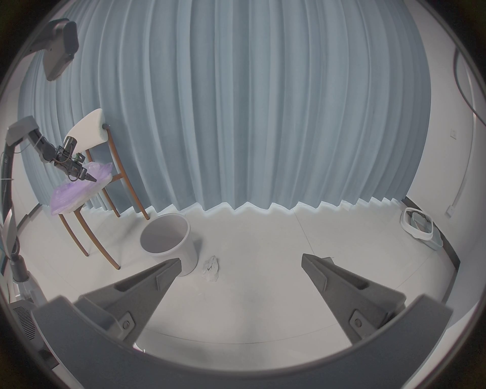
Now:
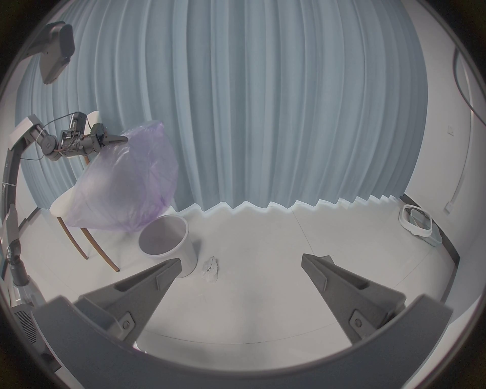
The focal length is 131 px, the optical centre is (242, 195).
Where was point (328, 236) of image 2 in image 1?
[329, 238]
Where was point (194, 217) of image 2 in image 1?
[196, 216]
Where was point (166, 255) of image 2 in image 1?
[167, 253]
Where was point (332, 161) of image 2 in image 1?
[335, 162]
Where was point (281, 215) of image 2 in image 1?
[283, 216]
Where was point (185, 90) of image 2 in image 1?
[189, 90]
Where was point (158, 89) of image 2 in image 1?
[162, 88]
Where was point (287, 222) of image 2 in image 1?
[289, 224]
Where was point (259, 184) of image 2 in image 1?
[261, 184]
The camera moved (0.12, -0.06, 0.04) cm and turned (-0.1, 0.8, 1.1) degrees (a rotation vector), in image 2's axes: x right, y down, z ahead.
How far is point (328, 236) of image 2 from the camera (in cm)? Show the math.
Match in image 1: (329, 238)
Lens distortion: too large to triangulate
Depth by eye: about 70.4 cm
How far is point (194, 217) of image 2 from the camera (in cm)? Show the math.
Match in image 1: (196, 216)
Lens distortion: small
Corrected for the turn = (196, 216) rotated by (0.1, -0.8, -1.1) degrees = (194, 217)
Disparity in x = 194 - 194 = 0 px, too small to triangulate
Depth by eye: about 88.1 cm
